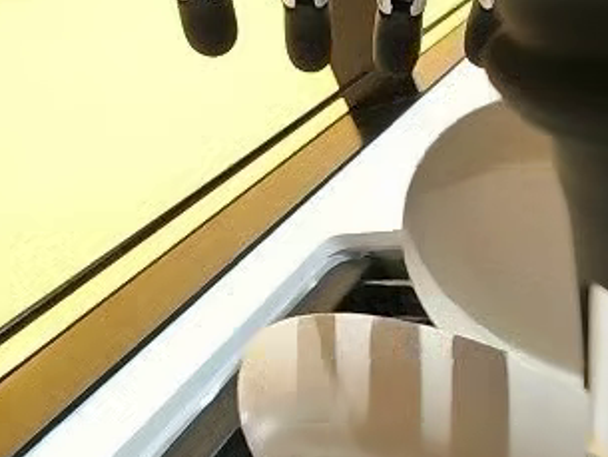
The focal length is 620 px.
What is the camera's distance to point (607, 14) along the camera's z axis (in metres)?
0.052

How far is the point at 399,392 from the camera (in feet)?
0.613

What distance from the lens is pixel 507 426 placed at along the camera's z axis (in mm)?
171

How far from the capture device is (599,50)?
5.5cm

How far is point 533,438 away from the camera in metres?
0.167

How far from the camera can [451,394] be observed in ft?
0.583

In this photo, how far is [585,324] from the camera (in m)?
0.077

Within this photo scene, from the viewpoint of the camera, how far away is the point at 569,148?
0.062 metres

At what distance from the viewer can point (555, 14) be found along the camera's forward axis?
5.6 centimetres
